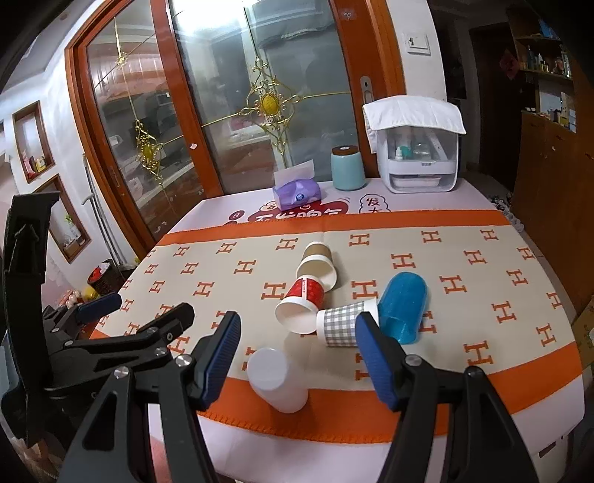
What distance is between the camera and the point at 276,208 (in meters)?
0.71

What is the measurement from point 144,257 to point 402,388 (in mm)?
1646

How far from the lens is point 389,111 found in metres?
0.48

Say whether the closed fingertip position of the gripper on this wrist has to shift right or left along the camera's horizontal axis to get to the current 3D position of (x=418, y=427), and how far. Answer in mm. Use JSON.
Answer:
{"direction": "right", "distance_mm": 34}

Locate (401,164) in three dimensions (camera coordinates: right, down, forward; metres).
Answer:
(0.295, -0.259, 0.563)

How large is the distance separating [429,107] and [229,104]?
69.1cm

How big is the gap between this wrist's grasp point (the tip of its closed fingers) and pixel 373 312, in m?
0.17

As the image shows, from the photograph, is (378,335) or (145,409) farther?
(378,335)

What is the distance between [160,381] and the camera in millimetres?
61

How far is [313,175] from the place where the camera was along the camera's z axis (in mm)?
676

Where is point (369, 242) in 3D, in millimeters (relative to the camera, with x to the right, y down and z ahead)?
(160, -30, 490)

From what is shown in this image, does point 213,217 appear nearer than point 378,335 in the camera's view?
No

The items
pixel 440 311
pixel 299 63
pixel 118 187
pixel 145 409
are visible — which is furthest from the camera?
pixel 118 187

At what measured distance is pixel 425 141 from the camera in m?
0.53

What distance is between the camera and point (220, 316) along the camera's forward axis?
41.1 cm

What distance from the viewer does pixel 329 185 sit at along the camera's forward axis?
2.560 ft

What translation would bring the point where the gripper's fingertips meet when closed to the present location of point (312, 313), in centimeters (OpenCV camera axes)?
(1.9, 4.4, 18.5)

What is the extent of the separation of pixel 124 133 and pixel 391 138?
4.224 ft

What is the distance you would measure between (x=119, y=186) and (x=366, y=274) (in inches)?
55.83

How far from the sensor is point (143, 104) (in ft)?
2.39

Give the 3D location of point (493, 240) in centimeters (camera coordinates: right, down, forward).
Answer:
(47.1, -3.7, 39.6)

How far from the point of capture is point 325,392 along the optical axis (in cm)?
26.6

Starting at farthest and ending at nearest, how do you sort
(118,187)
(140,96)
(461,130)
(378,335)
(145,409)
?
1. (118,187)
2. (140,96)
3. (461,130)
4. (378,335)
5. (145,409)

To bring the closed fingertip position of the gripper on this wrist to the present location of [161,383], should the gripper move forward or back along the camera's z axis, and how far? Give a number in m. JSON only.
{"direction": "back", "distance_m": 0.070}

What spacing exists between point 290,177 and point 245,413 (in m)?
0.60

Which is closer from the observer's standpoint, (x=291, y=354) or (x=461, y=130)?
(x=291, y=354)

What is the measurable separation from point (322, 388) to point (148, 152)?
3.989ft
